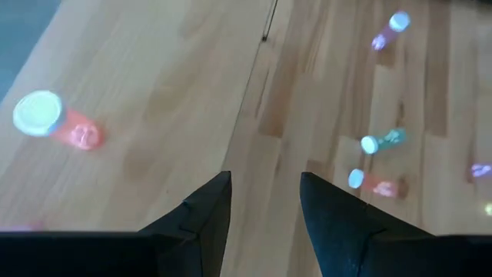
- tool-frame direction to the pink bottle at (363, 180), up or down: Down.
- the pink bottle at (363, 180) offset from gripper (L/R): Right: 0.162m.
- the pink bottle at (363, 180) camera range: 0.372m.
